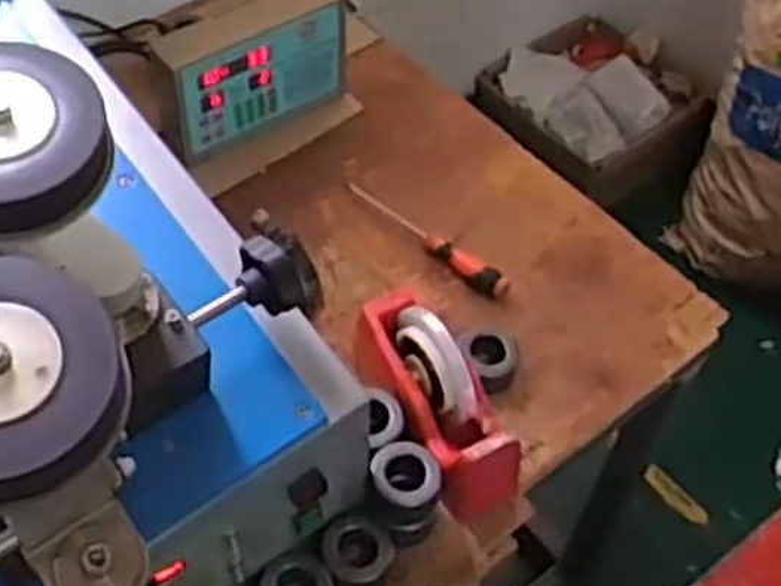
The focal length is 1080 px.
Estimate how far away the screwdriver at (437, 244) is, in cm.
117.4
